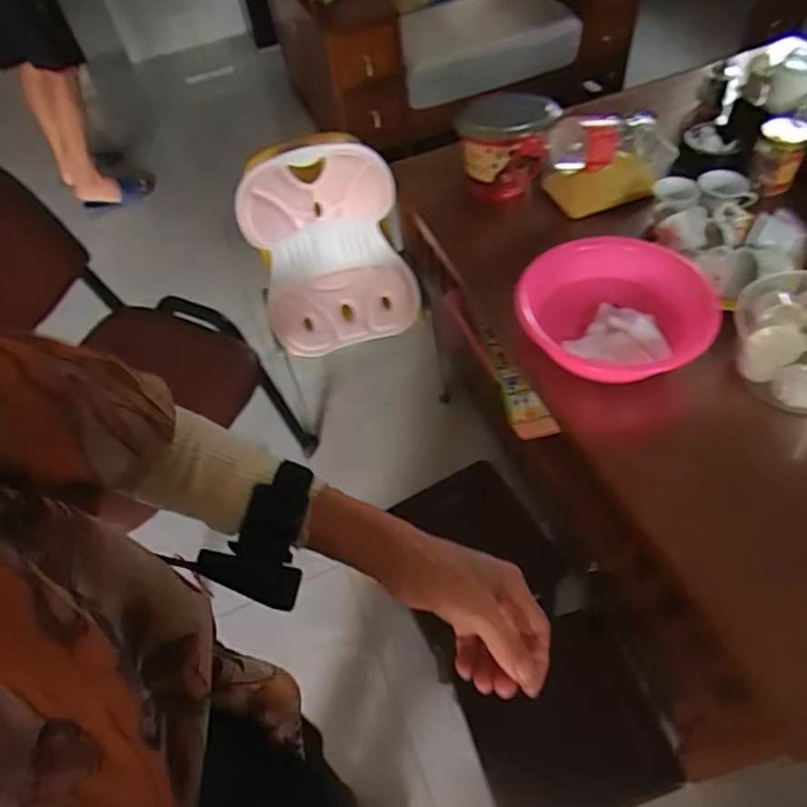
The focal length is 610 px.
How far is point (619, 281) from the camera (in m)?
0.971
